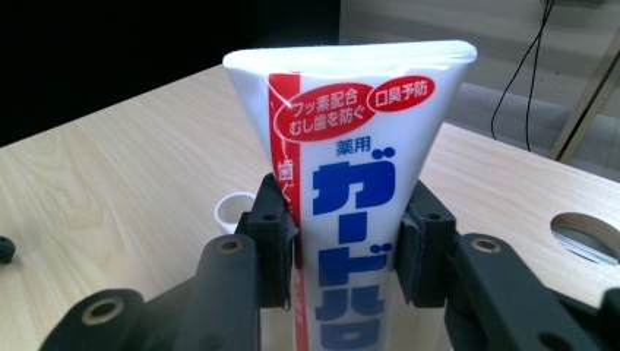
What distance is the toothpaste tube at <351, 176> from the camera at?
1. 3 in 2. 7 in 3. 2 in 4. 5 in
1. 3 in
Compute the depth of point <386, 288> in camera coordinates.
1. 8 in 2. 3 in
2. 3 in
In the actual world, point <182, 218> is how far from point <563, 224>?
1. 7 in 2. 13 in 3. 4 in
2. 13 in
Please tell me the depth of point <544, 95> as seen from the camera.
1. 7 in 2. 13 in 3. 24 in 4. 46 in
4. 46 in
